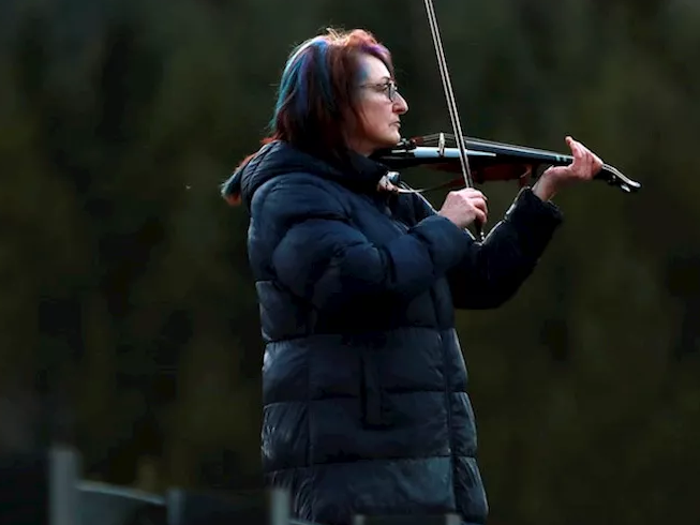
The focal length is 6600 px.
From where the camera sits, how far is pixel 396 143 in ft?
44.6

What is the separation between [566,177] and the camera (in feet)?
47.1

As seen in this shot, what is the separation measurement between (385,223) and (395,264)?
58cm

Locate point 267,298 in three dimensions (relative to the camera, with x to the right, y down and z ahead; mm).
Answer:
(-165, 72, 13221)

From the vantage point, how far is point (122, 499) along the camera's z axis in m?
6.55

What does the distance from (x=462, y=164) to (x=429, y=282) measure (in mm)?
1460

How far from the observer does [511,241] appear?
45.8 ft

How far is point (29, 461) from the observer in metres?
5.82

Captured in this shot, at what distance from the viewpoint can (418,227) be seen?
1309cm

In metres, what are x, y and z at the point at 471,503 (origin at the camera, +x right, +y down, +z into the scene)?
(0.25, 0.49, 13.43)

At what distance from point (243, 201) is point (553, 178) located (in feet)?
2.29

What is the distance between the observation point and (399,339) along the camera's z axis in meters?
13.1

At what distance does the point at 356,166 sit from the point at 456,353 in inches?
17.8

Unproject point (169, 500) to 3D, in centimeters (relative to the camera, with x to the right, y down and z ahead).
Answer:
(-19, 25, 690)

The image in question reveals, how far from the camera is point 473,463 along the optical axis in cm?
1329

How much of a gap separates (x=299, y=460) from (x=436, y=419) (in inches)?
13.1

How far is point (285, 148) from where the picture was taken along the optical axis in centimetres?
1331

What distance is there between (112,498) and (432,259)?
21.0 ft
